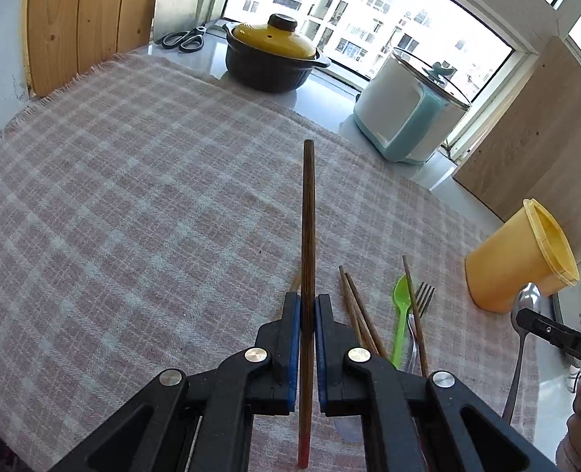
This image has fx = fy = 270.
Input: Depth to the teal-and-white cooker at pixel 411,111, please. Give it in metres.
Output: Around 0.337m.
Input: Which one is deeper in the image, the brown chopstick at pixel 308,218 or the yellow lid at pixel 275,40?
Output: The yellow lid is further away.
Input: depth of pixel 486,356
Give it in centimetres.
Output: Looks like 27.3cm.
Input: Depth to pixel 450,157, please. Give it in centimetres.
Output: Depth: 54.4cm.
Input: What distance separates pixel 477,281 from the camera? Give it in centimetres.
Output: I'd estimate 31.2cm.
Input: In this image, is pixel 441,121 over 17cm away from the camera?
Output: yes
